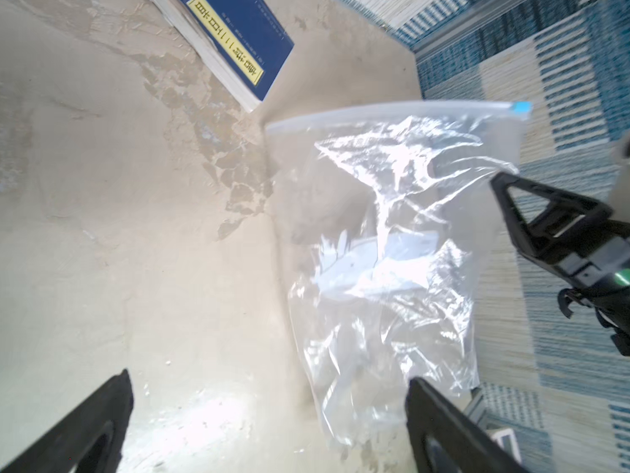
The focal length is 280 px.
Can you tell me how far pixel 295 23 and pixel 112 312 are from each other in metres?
0.402

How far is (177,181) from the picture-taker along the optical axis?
0.785ft

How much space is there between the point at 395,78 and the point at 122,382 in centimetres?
64.7

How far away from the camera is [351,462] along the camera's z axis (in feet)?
1.201

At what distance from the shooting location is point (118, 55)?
0.698ft

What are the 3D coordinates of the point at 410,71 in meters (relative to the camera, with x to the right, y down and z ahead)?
(0.197, -0.332, 0.648)

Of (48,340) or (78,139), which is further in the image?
(78,139)

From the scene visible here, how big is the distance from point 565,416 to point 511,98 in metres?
0.569

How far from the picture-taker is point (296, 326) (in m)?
0.324

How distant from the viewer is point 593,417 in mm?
595

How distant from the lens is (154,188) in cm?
22.3

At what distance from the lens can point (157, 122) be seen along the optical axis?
23.2 cm

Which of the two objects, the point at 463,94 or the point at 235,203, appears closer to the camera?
the point at 235,203

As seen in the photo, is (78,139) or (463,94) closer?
(78,139)

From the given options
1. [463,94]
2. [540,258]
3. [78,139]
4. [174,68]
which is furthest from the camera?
[463,94]

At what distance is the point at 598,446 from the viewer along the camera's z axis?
1.951ft

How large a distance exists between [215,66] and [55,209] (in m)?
0.193

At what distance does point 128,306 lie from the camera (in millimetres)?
200

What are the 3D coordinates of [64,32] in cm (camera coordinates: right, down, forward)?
(-19.2, -14.7, 18.6)

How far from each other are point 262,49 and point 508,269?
618 mm

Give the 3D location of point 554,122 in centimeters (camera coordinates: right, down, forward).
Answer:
(42.3, -19.3, 59.0)

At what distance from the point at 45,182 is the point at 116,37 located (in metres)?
0.133

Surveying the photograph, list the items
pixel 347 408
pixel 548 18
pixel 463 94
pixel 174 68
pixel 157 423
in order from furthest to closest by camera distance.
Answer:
1. pixel 463 94
2. pixel 548 18
3. pixel 347 408
4. pixel 174 68
5. pixel 157 423
